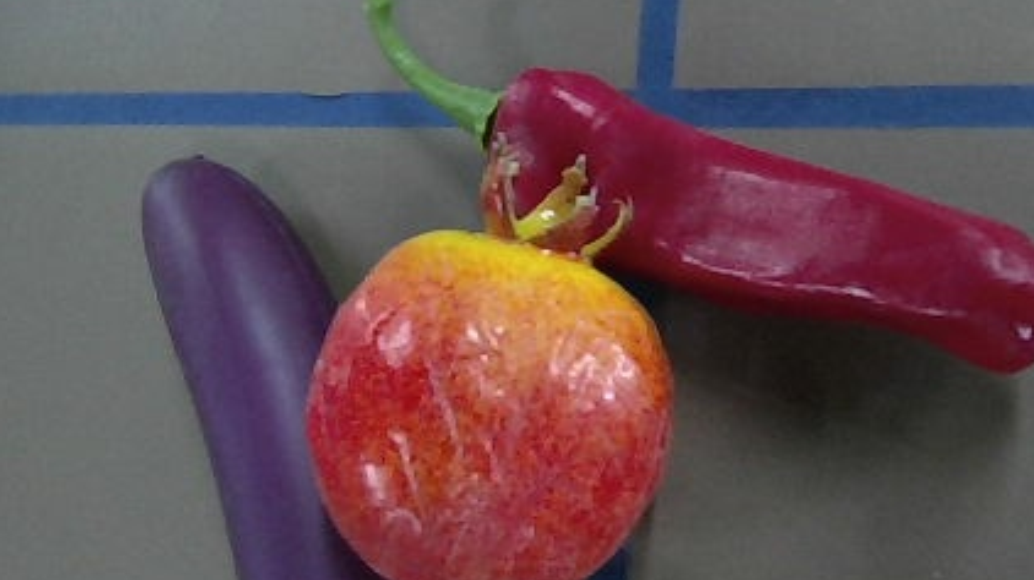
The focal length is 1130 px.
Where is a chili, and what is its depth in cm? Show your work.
Pixel: (743, 226)
Edges: (674, 287), (729, 143)
Apparent span = sqrt((729 - 674)**2 + (287 - 143)**2) = 154 px
Actual span ~ 3.3 cm
Distance = focal length * actual span / apparent span = 1130 * 3.3 / 154 = 24.2 cm
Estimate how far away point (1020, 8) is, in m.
0.259
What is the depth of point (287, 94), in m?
0.319
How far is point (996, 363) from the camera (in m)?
0.218
